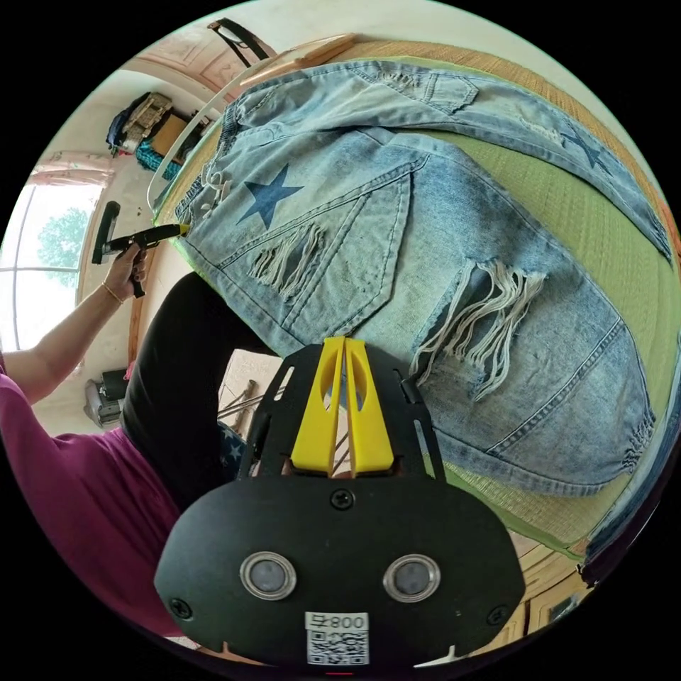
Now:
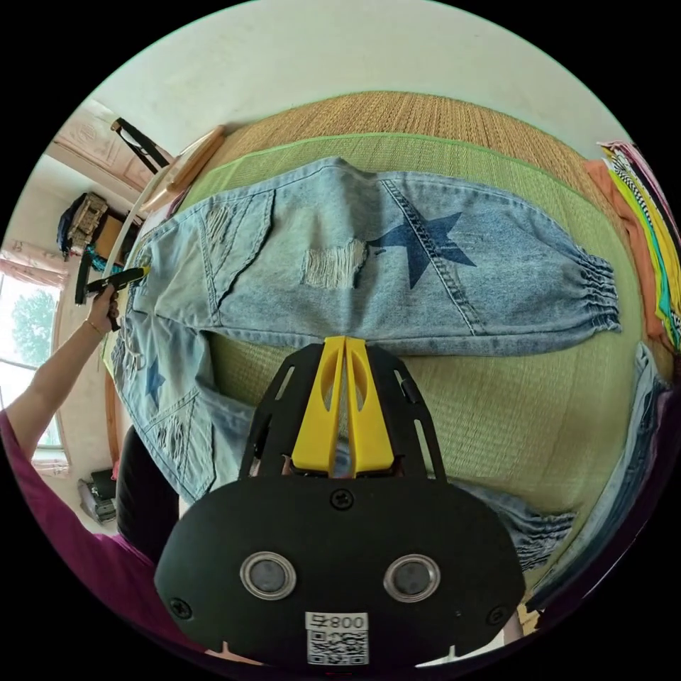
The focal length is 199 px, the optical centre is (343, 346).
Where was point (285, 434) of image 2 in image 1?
on the gripper
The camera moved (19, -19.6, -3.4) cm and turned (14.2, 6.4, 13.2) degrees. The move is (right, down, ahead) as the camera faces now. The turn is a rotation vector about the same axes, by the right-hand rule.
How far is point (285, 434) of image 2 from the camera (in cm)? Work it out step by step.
Match in image 1: it moves with the camera, so can't triangulate
Depth ≈ 6.6 cm
